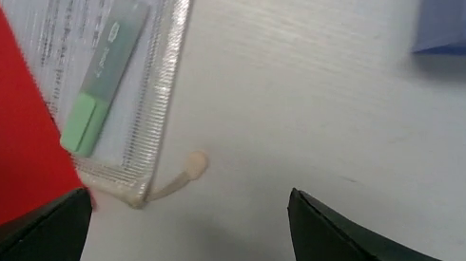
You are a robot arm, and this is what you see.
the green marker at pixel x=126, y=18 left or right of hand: Left.
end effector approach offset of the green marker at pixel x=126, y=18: 149 mm.
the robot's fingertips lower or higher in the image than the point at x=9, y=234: Higher.
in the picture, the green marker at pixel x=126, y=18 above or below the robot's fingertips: Above.
